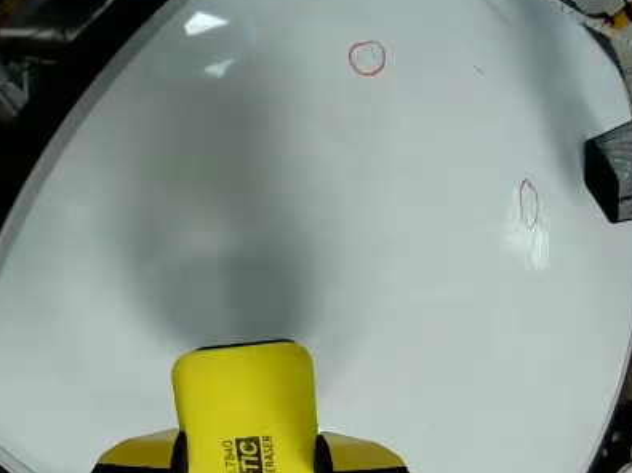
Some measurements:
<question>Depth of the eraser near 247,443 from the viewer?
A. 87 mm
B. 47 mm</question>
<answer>A.</answer>
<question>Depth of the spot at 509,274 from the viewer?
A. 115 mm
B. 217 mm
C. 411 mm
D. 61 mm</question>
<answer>B.</answer>
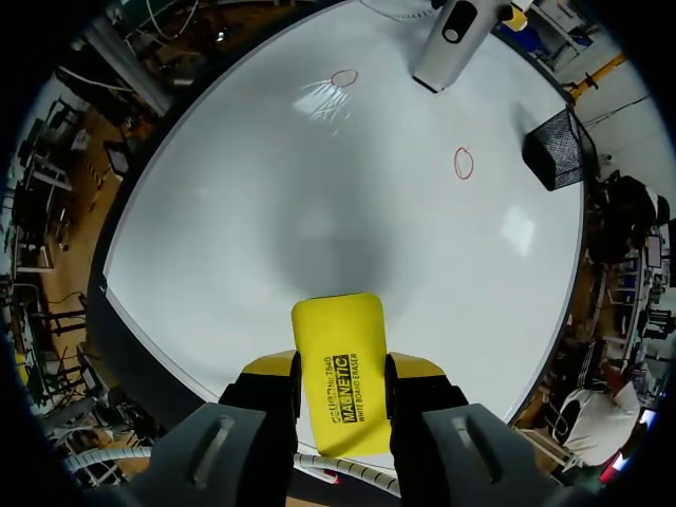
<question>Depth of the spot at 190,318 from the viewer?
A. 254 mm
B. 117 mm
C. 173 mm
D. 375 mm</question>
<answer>C.</answer>
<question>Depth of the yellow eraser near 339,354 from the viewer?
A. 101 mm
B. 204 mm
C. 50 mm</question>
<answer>A.</answer>
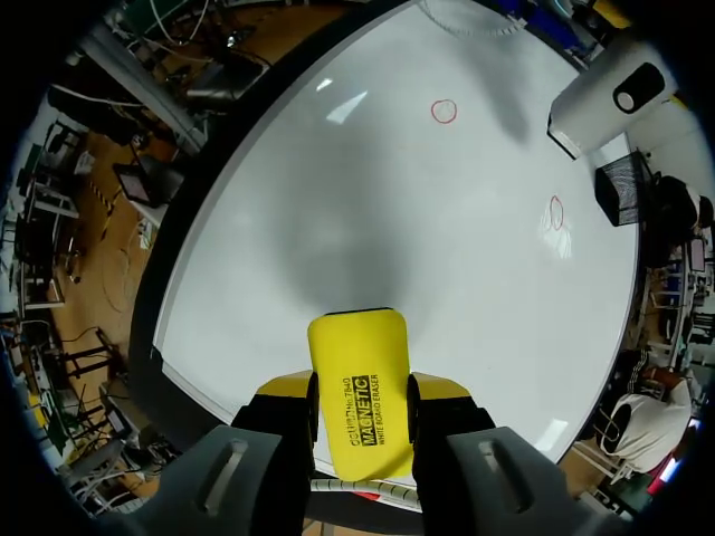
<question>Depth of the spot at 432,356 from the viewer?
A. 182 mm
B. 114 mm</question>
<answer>A.</answer>
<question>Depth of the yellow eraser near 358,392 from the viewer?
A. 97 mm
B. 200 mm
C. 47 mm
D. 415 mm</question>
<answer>A.</answer>
